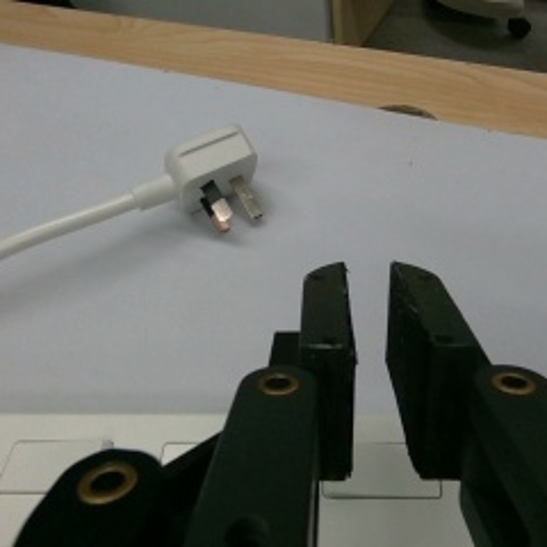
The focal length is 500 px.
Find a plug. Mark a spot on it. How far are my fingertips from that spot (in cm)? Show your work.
Where the fingertips would meet: pixel (364, 302), depth ≈ 11.2 cm
Plug: pixel (210, 165), depth ≈ 20.2 cm
Ahead = object depth - fingertip depth = 20.2 - 11.2 = 9.0 cm
Right of the fingertips ≈ -5.5 cm
Down from the fingertips ≈ -5.0 cm
Total distance = √(ahead² + right² + down²) = √(9.0² + (-5.5)² + (-5.0)²) = 11.7 cm
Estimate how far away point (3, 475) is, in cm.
13.4
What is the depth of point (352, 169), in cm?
24.1
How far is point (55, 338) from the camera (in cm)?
19.2
